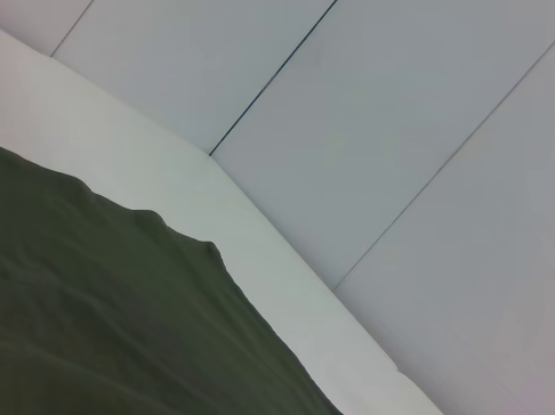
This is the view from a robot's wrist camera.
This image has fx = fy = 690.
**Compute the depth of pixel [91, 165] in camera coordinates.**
71.7 cm

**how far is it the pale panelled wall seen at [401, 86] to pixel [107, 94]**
47.2 cm

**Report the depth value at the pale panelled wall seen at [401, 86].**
113.6 cm

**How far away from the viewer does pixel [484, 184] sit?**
102.5 cm

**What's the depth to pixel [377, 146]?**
113.3 cm

